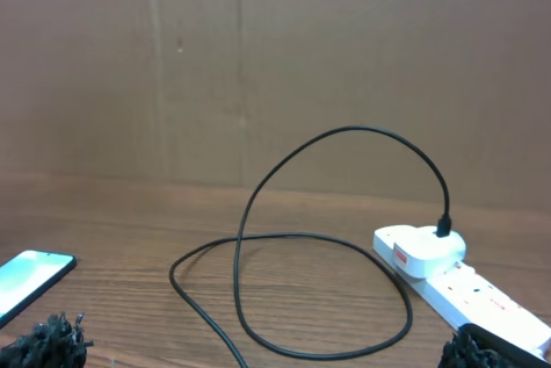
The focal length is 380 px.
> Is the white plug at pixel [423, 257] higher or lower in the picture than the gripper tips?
Higher.
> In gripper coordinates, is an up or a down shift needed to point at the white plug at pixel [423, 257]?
Down.
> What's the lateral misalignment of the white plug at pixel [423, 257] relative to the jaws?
148 millimeters right.
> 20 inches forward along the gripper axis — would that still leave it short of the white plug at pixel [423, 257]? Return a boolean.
False
